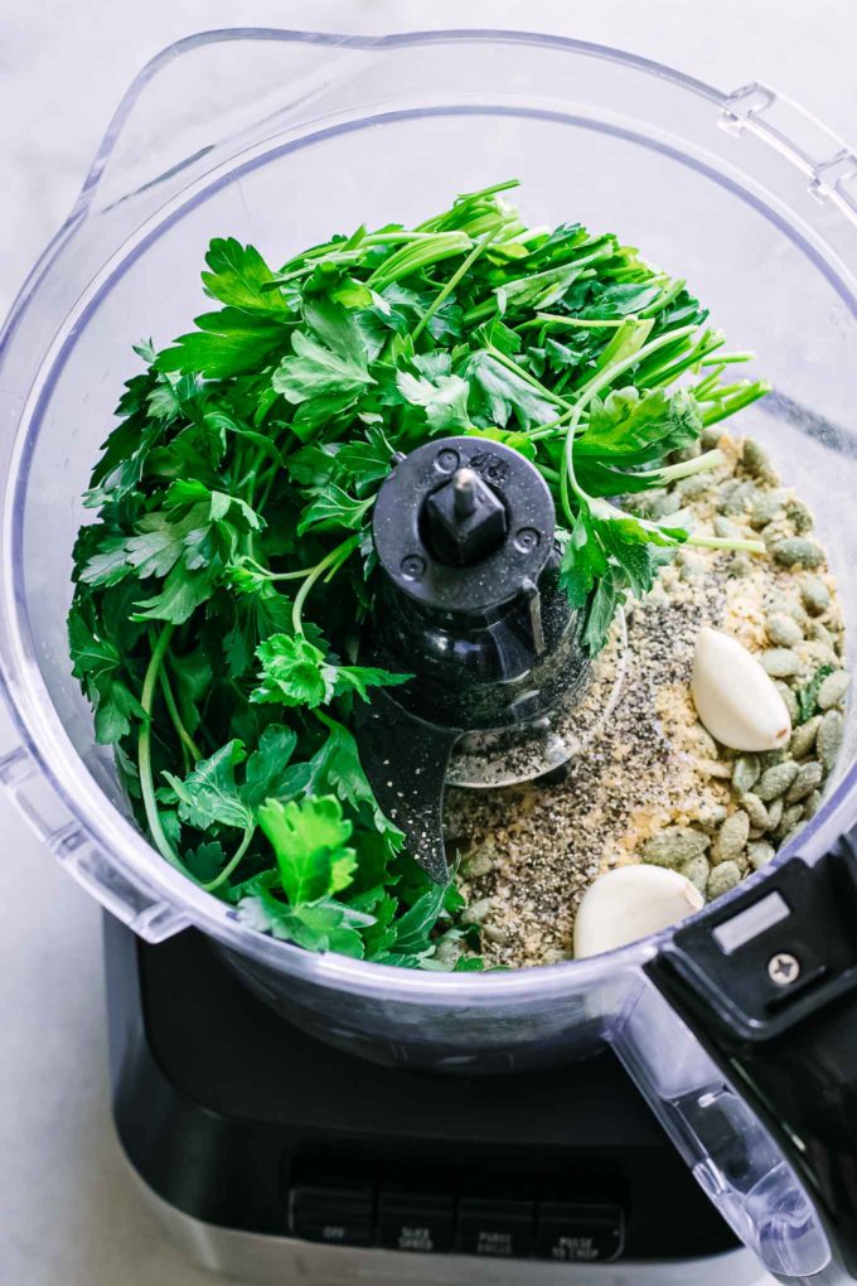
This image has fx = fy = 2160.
the peeled garlic clove at x=632, y=907 maximum length = 3.2 centimeters
physical length of the control panel = 8.9 centimeters
width of the peeled garlic clove at x=632, y=907 = 1.9 centimeters
